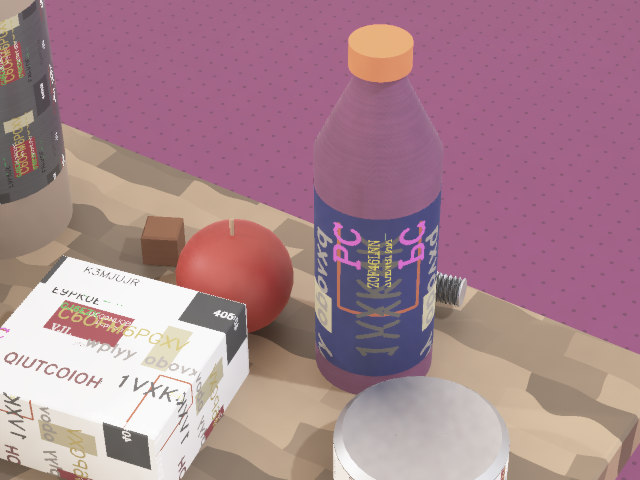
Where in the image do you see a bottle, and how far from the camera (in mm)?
(376, 220), 704 mm

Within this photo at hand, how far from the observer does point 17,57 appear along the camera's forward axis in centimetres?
79.8

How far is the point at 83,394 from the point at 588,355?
0.905 ft

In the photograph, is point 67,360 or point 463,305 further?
point 463,305

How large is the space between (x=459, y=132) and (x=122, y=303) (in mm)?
1926

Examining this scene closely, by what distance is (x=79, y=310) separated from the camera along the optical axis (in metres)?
0.757

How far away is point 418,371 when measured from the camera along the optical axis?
2.556ft

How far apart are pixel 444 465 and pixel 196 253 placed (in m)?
0.185

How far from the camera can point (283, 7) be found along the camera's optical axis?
2997 millimetres

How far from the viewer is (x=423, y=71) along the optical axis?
2802 millimetres

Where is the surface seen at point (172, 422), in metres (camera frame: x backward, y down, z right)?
(-0.703, 0.087, -0.070)

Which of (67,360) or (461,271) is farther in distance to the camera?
(461,271)

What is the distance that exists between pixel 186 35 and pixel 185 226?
6.779 feet

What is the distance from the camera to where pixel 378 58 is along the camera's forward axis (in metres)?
0.667

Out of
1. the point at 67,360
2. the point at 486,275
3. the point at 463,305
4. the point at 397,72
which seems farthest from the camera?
the point at 486,275

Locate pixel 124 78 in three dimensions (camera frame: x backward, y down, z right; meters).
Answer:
(-2.789, -0.306, -0.370)

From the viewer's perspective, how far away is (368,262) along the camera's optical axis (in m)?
0.720

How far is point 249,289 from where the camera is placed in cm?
77.9
